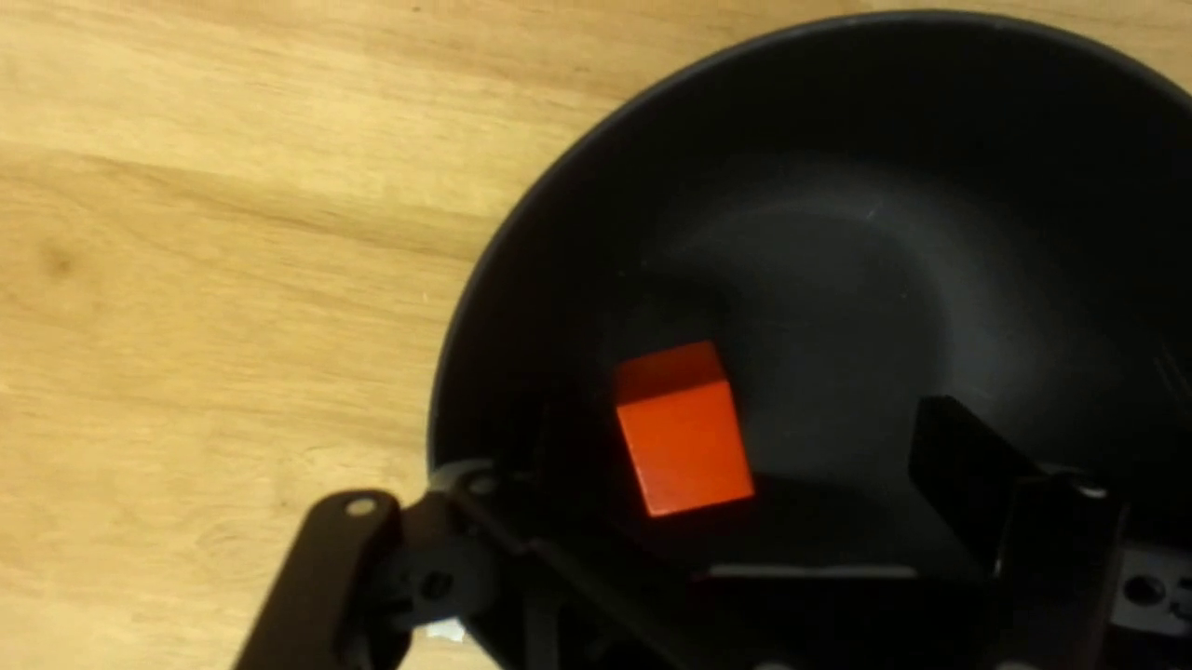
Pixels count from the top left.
Question: Can you confirm whether the red block @ (x=687, y=446) is wider than 3 inches? Yes or no?
Answer: No

Question: Picture-wise, does getting the black bowl @ (x=810, y=278) to the red block @ (x=687, y=446) require moving it down or up?
Answer: Down

Question: Toward which side of the image, left or right, must the black bowl @ (x=810, y=278) move to be horizontally centred?
Answer: Left

